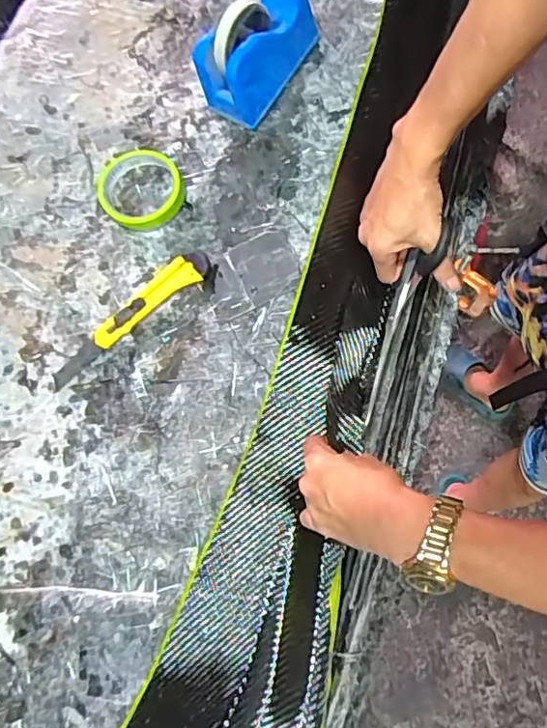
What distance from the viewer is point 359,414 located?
0.532 meters

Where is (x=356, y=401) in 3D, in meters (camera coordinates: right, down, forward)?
(0.087, 0.036, 0.533)

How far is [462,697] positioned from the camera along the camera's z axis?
1.151m

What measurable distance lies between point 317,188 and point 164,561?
1.445 feet

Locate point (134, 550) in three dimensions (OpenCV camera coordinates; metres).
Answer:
(-0.127, 0.186, 0.596)

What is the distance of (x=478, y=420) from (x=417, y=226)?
93.8cm

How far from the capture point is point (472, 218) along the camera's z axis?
0.612 metres

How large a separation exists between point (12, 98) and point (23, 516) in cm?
49.0

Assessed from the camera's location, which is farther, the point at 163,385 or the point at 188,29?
the point at 188,29

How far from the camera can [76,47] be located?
74.1cm

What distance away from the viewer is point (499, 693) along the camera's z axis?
44.85 inches

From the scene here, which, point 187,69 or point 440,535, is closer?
point 440,535

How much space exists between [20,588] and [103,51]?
0.624 m

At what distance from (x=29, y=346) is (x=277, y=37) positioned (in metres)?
0.446

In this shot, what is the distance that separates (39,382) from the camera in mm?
657

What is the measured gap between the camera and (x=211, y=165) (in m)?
0.677

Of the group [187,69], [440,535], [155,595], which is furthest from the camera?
[187,69]

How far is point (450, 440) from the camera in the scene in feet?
4.215

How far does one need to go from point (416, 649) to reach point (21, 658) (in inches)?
35.50

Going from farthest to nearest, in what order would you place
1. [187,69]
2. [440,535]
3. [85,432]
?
[187,69] → [85,432] → [440,535]

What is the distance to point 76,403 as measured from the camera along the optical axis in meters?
0.645

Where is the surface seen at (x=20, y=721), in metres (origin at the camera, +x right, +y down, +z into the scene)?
(-0.219, 0.329, 0.578)

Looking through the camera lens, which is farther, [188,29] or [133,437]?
[188,29]
